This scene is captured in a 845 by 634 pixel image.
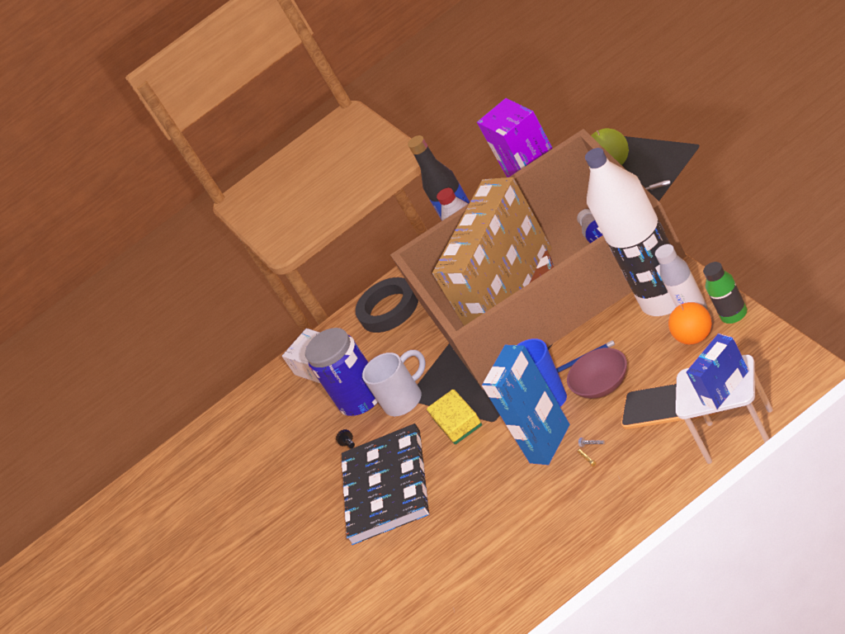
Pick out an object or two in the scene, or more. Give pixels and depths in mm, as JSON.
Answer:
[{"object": "bowl", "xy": [597, 373], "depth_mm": 3005}, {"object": "mug", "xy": [394, 381], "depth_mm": 3109}]

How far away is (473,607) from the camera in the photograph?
2.77 meters

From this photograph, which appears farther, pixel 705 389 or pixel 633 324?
pixel 633 324

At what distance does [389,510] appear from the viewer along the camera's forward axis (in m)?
2.97

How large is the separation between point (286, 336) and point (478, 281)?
175.3cm

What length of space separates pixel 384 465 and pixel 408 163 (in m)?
1.32

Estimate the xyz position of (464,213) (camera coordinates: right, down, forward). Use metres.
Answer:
(0.072, -0.178, 3.273)

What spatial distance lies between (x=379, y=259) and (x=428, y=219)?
0.548ft

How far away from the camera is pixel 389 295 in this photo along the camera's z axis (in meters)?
3.40

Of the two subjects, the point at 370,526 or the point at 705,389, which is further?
the point at 370,526

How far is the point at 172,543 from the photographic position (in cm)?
317.7

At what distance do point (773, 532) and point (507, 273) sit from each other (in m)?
0.87

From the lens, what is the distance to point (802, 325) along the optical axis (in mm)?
4001

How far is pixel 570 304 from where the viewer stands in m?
3.08

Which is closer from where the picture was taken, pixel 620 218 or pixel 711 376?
pixel 711 376

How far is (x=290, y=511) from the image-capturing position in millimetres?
3102

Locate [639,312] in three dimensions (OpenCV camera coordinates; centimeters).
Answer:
(35.2, -0.7, 307.1)

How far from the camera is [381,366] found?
3167 millimetres
